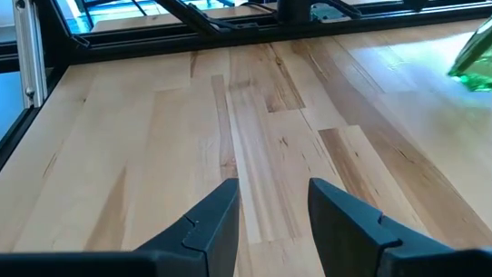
Which way, up or down in its own camera frame, should the end effector shift to point directly at the green vase?
a: down b: up
-> b
Say whether the arm needs to shift left or right to align with the green vase.
a: left b: right
-> b
what's the forward distance to the green vase from the fingertips along the gripper's axis
a: 36.5 cm b: 22.4 cm c: 59.5 cm
-> b
